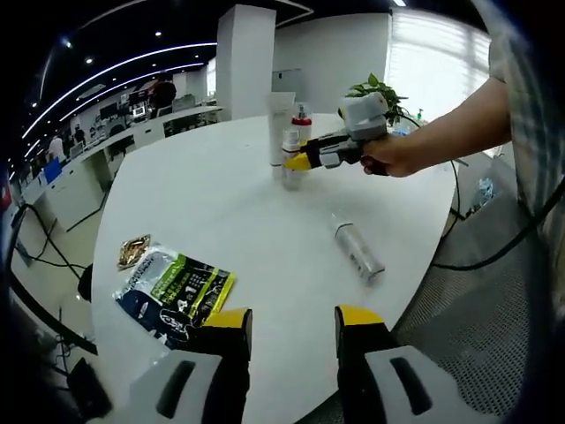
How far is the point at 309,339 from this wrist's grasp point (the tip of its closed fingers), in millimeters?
75

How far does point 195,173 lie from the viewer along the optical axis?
416 millimetres

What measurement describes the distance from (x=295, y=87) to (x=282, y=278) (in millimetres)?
3516

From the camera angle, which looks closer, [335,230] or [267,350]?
[267,350]

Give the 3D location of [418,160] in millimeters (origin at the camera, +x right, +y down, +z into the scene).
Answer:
(205, -101, 235)

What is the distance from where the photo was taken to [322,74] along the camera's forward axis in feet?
7.32

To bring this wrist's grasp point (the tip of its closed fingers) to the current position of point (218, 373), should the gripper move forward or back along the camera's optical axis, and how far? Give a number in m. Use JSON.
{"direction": "back", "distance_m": 0.079}

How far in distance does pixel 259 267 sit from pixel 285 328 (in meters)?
0.08

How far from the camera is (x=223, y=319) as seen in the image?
0.271 feet

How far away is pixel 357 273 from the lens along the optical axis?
221mm

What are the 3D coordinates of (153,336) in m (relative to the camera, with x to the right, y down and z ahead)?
(-0.152, 0.124, 0.134)

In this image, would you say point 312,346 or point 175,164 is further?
point 175,164

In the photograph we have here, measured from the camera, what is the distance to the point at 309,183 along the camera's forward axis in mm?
387

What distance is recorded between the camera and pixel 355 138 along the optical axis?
10.07 inches

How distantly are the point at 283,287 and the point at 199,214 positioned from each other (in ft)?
0.65

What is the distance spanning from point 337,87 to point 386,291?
298.2 centimetres

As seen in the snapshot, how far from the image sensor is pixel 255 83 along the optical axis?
2.15 metres

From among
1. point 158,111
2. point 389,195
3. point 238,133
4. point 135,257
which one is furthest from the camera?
point 158,111

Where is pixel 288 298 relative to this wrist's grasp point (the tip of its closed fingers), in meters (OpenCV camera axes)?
(-0.001, 0.032, 0.070)

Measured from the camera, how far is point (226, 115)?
2378mm

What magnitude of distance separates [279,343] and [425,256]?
0.25 meters

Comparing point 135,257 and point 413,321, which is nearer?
point 413,321

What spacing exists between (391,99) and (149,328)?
1.32 meters

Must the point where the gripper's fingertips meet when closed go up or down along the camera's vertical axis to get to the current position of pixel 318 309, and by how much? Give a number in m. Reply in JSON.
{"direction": "down", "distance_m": 0.042}

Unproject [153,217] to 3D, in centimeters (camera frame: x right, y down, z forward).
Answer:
(-26.1, -1.1, 28.2)

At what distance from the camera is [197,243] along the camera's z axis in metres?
0.25

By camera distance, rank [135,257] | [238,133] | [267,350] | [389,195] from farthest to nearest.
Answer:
1. [238,133]
2. [389,195]
3. [135,257]
4. [267,350]
